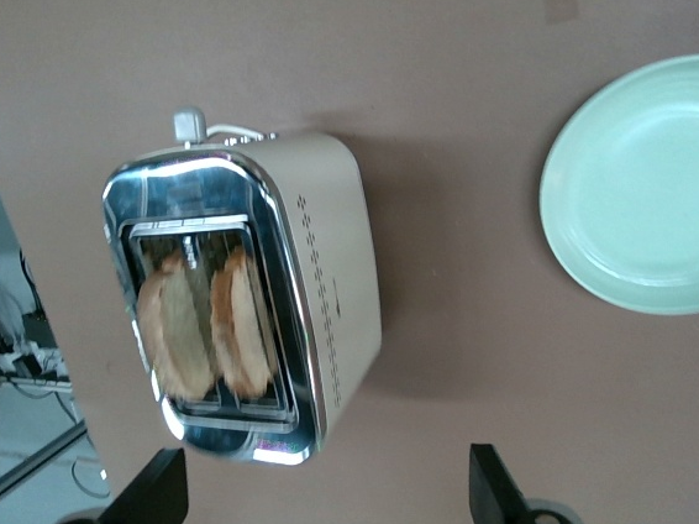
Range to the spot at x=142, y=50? 506 millimetres
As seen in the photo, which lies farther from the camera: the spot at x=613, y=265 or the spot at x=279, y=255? The spot at x=613, y=265
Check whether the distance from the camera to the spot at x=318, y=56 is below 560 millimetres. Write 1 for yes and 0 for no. 1
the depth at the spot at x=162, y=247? 351 millimetres
